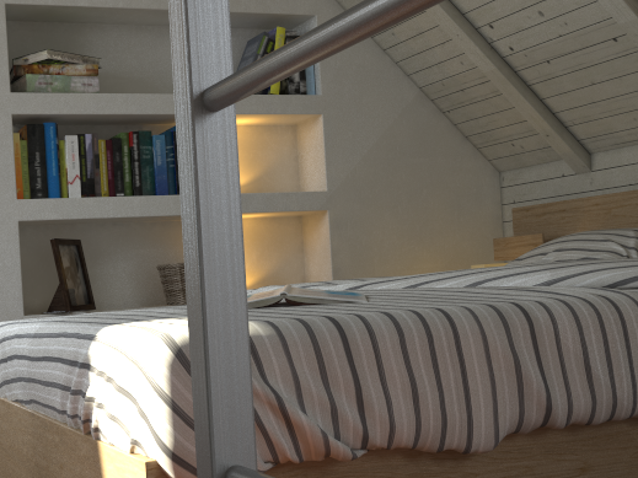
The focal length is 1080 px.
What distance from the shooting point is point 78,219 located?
327cm

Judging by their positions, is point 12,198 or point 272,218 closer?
point 12,198

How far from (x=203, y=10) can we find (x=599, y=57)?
2571 millimetres

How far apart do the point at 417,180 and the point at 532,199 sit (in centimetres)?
40

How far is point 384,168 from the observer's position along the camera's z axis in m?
3.74

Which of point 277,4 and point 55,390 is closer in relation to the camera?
point 55,390

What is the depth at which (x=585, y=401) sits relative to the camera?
5.62 feet

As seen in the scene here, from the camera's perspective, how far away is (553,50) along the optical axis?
321 cm

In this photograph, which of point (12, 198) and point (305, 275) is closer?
point (12, 198)

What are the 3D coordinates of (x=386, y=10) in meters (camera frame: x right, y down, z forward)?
(0.03, -0.10, 0.50)

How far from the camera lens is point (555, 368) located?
1.69 metres

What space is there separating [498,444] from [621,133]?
1.89 meters

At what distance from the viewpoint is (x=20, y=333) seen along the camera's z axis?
7.55 feet

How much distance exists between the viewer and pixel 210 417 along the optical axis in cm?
70

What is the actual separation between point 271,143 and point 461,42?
0.77m

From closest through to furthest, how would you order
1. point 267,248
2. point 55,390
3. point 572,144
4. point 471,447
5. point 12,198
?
point 471,447
point 55,390
point 12,198
point 572,144
point 267,248

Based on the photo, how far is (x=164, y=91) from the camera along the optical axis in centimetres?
362

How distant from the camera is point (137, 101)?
3.37m

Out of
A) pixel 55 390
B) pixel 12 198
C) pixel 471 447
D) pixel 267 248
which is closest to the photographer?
pixel 471 447

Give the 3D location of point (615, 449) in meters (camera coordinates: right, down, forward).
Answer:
(0.49, 0.35, 1.81)

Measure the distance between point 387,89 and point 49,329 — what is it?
1987mm

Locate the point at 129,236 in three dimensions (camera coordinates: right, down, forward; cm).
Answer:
(-63, -1, 354)

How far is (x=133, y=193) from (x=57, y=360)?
151 cm
